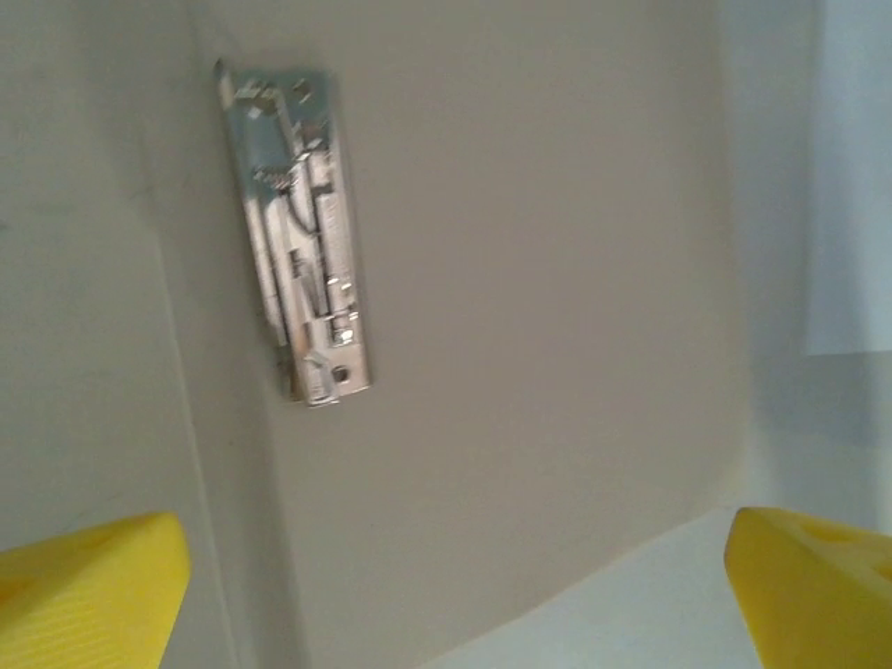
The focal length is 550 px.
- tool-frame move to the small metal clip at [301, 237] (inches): 2 left, 1 up, 4 forward
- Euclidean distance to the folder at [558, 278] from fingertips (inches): 6
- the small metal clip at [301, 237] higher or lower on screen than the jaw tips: higher
